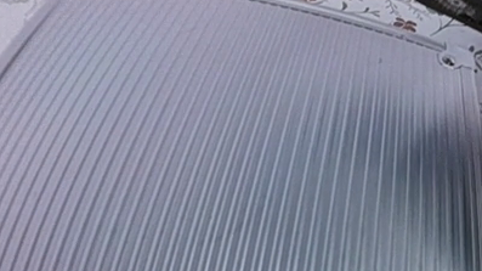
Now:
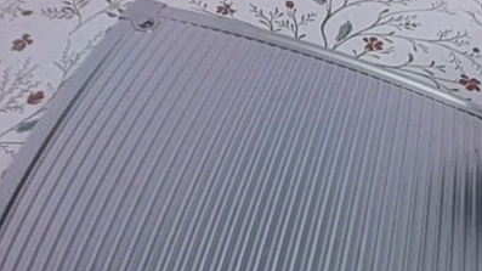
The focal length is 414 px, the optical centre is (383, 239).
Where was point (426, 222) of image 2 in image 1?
[313, 119]
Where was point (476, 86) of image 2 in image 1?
[412, 27]
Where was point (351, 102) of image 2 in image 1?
[251, 27]
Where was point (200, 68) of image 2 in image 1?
[120, 14]
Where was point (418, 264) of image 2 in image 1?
[300, 153]
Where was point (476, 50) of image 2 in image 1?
out of view
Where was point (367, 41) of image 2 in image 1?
out of view
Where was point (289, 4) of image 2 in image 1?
out of view
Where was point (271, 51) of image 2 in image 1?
out of view
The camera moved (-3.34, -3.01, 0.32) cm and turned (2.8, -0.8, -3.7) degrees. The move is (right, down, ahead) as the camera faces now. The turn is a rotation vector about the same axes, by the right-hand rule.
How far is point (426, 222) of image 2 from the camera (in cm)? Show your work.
In image 1: (313, 119)
Lens distortion: small
With the camera's turn undone = (313, 119) rotated by (-2.8, 0.8, 3.7) degrees = (327, 137)
Parallax in x = 327 - 426 = -99 px
Pixels from centre = 327 - 383 = -56 px
Depth = (focal length * move right - pixels from centre * move ahead) / parallax = (414 * (-3.34) - (-56) * 0.32) / (-99) = (-1382.76 - (-17.92)) / (-99) = -1364.84 / (-99) = 13.8 cm
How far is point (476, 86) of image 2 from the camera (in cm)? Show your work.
In image 1: (412, 27)
Lens distortion: too large to triangulate
Estimated depth: about 28.5 cm
